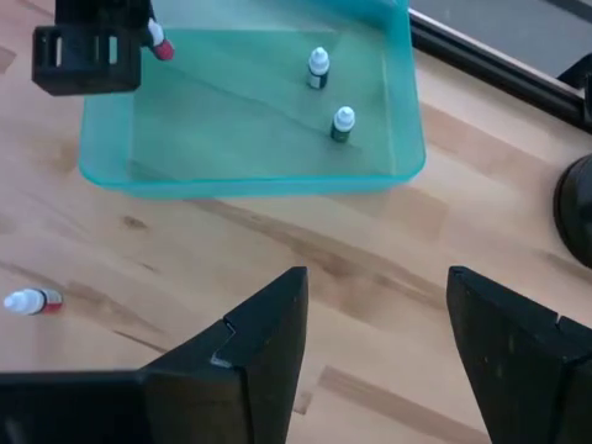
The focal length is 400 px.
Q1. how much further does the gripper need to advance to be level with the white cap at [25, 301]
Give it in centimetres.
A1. approximately 14.5 centimetres

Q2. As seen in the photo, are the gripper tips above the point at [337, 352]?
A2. yes

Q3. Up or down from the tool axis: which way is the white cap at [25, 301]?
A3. down

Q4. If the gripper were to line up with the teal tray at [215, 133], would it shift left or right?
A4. left

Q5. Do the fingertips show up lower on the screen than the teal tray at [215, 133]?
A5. yes

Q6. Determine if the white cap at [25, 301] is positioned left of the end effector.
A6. yes

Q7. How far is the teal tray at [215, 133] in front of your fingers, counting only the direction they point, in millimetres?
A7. approximately 273 millimetres

